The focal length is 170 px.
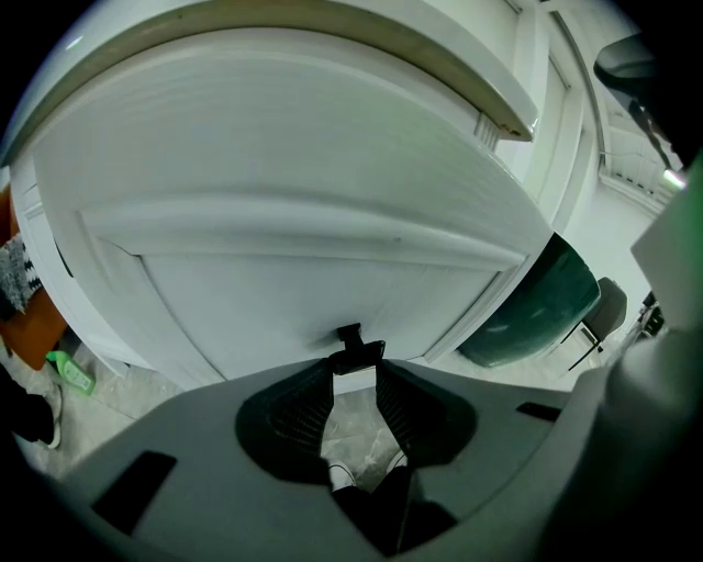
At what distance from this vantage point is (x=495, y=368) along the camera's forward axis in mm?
721

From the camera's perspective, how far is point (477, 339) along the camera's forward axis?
64.8 centimetres

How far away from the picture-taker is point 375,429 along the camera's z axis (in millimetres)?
411

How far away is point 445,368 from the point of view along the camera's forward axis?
704 mm

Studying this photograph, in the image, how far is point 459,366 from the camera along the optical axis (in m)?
0.720
